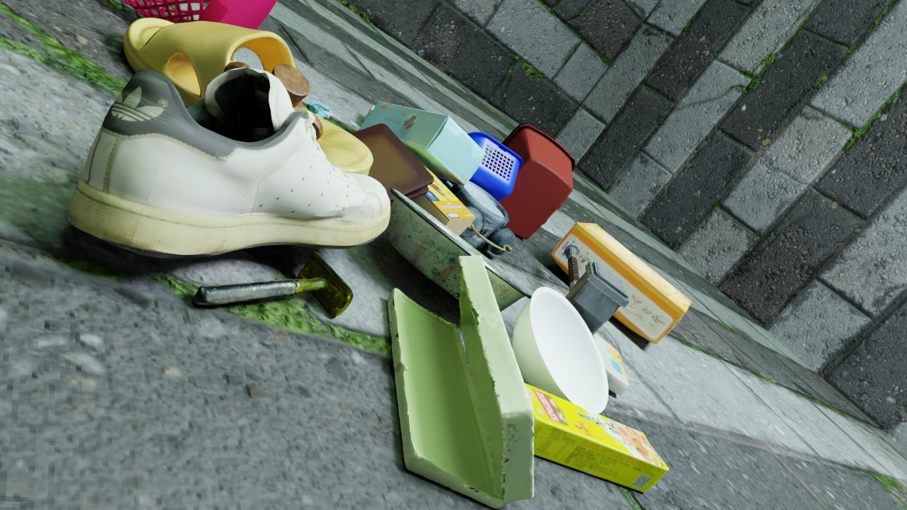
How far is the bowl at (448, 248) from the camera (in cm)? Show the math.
Edges: (390, 190), (529, 296)
Physical size across the line of sight ≈ 15.4 cm
Apparent size = sqrt((529 - 390)^2 + (296 - 190)^2) = 175 px
Focal length ≈ 650 px
Distance = focal length * physical size / apparent size = 650 * 15.4 / 175 = 57.2 cm
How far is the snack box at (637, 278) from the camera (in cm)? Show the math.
Edges: (563, 236), (674, 326)
Physical size across the line of sight ≈ 21.3 cm
Apparent size = sqrt((674 - 563)^2 + (326 - 236)^2) = 143 px
Distance = focal length * physical size / apparent size = 650 * 21.3 / 143 = 96.8 cm
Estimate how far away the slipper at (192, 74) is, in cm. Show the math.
Edges: (123, 48), (369, 150)
Physical size across the line of sight ≈ 23.3 cm
Apparent size = sqrt((369 - 123)^2 + (150 - 48)^2) = 266 px
Distance = focal length * physical size / apparent size = 650 * 23.3 / 266 = 56.9 cm
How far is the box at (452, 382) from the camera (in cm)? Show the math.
Edges: (464, 256), (492, 508)
Physical size across the line of sight ≈ 16.6 cm
Apparent size = sqrt((492 - 464)^2 + (508 - 256)^2) = 254 px
Distance = focal length * physical size / apparent size = 650 * 16.6 / 254 = 42.5 cm
